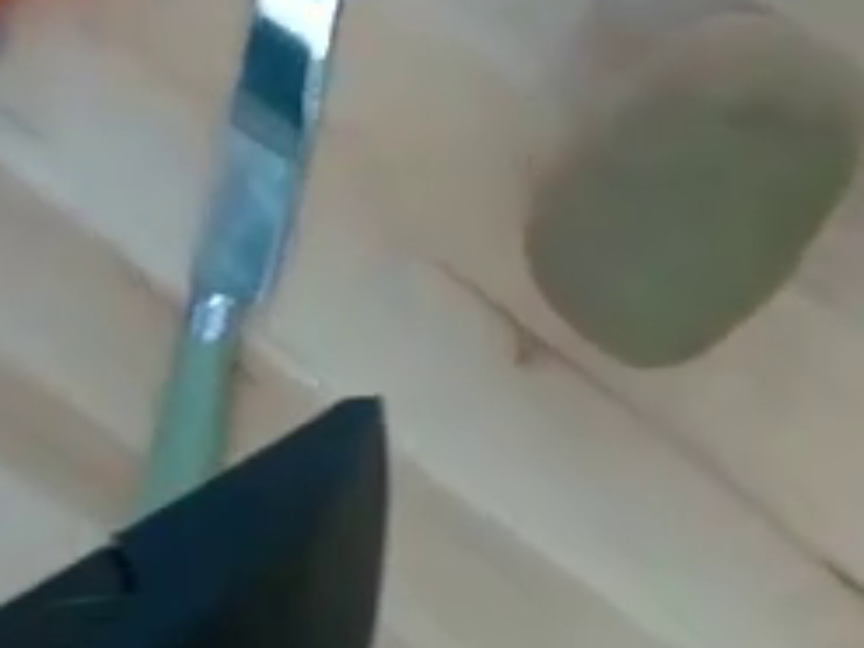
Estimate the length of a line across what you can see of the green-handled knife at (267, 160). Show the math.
Physical size ≈ 2.1 cm
Edges: (217, 149), (303, 169)
Size in the image = sqrt((303 - 217)^2 + (169 - 149)^2) = 88 px
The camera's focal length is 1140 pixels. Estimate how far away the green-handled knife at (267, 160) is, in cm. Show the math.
Distance = focal length * physical size / size in the image = 1140 * 2.1 / 88 = 27.2 cm
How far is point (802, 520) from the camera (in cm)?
25.7
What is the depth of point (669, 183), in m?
0.210
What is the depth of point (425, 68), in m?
0.249
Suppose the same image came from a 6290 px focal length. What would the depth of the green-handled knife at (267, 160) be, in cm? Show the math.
Distance = focal length * physical size / size in the image = 6290 * 2.1 / 88 = 150.1 cm
